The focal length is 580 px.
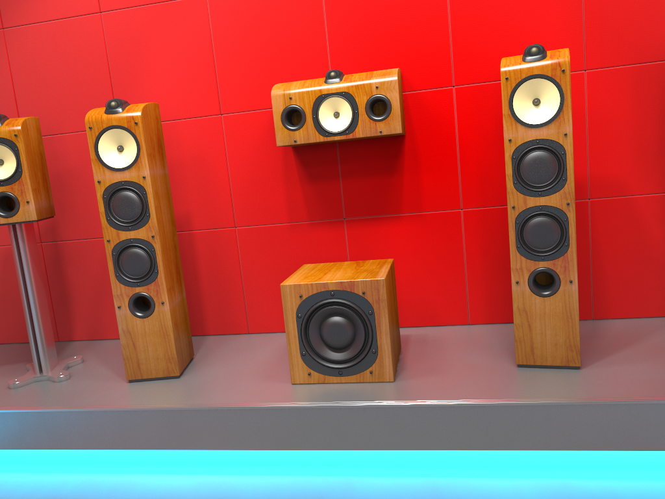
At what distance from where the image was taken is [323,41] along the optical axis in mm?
2392

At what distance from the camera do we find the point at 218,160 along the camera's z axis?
256 centimetres

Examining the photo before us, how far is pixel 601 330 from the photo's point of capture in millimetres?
2247

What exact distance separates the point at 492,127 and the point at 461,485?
136cm

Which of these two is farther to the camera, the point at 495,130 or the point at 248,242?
the point at 248,242

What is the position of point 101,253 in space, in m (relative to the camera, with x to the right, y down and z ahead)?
(-1.10, 0.02, 2.75)

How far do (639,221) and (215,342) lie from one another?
1857mm

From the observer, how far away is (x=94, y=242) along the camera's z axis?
275 cm

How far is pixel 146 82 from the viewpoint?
256 centimetres

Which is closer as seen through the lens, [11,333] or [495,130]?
[495,130]

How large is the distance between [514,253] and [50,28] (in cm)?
224

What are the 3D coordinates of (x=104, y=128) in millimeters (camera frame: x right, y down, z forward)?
(-805, -428, 2037)

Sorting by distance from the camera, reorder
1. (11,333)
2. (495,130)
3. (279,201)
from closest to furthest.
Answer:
(495,130) → (279,201) → (11,333)

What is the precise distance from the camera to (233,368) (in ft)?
7.35

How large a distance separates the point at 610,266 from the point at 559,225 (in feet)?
2.15

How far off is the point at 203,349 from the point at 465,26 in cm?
173

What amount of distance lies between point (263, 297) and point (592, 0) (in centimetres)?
180

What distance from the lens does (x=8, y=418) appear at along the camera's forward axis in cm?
204

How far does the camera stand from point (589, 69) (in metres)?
2.23

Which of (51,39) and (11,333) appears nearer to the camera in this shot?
(51,39)

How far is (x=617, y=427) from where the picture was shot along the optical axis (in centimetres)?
165

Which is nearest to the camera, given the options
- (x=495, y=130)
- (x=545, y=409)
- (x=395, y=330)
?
(x=545, y=409)

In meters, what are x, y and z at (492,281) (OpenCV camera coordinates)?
(0.68, 0.13, 2.43)
